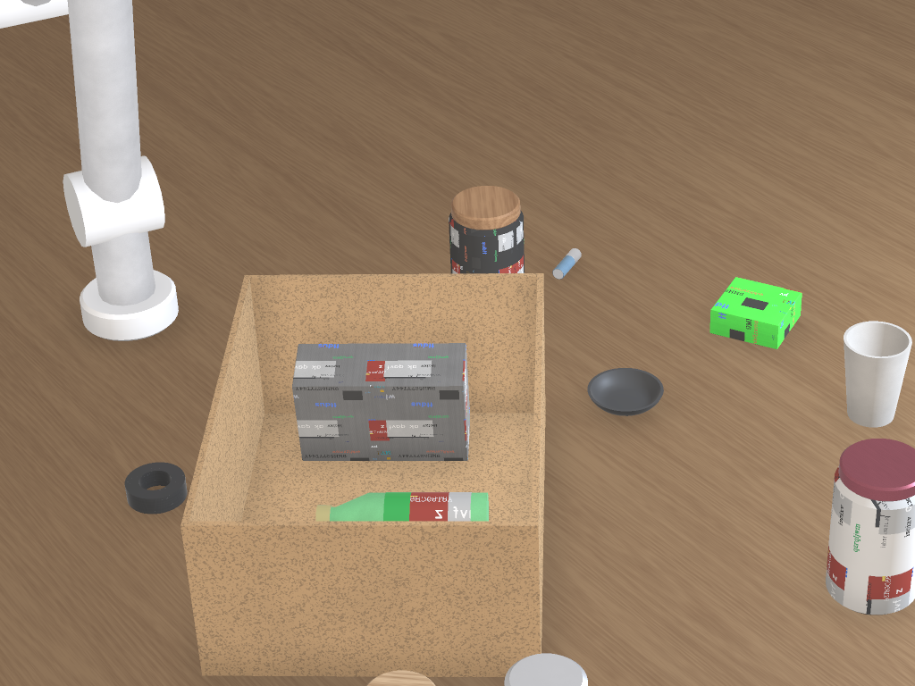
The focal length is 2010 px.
Question: Roughly how far is the battery seen at (566, 263) from the box seen at (382, 402) in the actual scene? A rough figure will do.
Answer: 0.4 m

Question: What is the depth value of the box seen at (382, 402)? A rough figure will do.
Answer: 2.0 m

Question: how far past the jar seen at (873, 528) is the battery seen at (566, 263), depth-wise
A rough figure will do.
Answer: 0.6 m

Question: Distance of the jar seen at (873, 528) relative to the spot at (211, 81)? A rough figure will do.
Answer: 1.3 m

Question: Along the viewing direction, how far away is the spot at (24, 223)? A rough figure will do.
Answer: 2.5 m

Question: The spot at (214, 360) to the spot at (203, 255), how far? A rough figure will do.
Answer: 0.2 m

